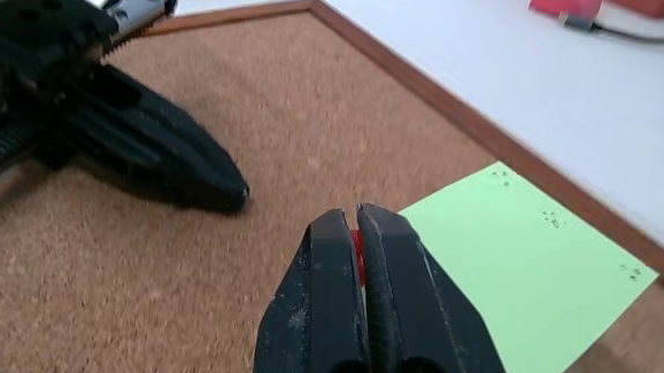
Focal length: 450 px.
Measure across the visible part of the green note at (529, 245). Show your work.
True size ~ 6.6 cm
Edges: (483, 170), (591, 344)
Size in the image = sqrt((591 - 483)**2 + (344 - 170)**2) = 205 px
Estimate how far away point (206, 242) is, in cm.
16.2
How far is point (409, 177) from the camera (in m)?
0.199
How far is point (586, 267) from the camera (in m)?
0.136
